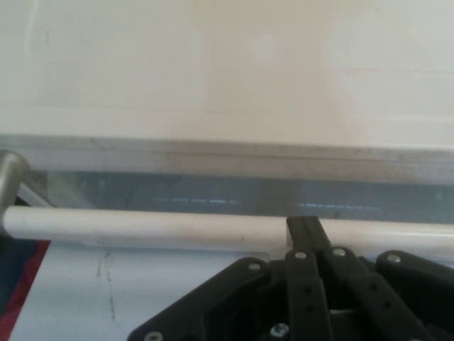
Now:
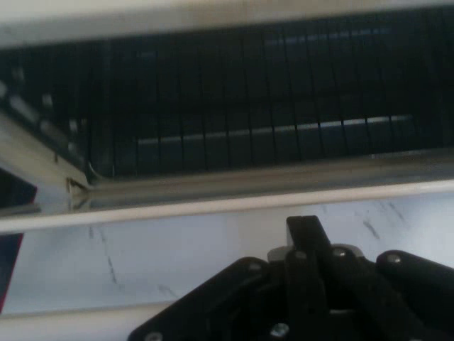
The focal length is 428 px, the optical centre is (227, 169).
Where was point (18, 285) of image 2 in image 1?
[28, 311]
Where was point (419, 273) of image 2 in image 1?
on the gripper
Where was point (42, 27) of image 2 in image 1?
[117, 142]
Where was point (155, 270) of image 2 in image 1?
[150, 313]
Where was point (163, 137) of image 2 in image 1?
[173, 196]
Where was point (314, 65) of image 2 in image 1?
hidden
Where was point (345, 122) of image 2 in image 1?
[328, 204]
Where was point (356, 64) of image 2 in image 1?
hidden
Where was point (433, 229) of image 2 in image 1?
hidden
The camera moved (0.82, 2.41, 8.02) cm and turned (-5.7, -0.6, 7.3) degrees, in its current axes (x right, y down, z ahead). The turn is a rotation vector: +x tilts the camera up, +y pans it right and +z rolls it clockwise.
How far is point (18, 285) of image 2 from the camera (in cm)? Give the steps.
Match in image 1: (28, 311)
Lens distortion: small
Corrected for the turn = (28, 311) rotated by (5.7, 0.6, -7.3) degrees = (56, 287)
Parallax in x = 56 - 18 = 38 px
Pixels from centre = 56 - 227 = -171 px
Depth = (focal length * move right - pixels from centre * move ahead) / parallax = (428 * 0.82 - (-171) * 8.02) / 38 = (350.96 - (-1371.42)) / 38 = 1722.38 / 38 = 45.3 cm
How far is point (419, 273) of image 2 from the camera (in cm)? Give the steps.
Match in image 1: it moves with the camera, so can't triangulate
Estimated depth: about 13.0 cm
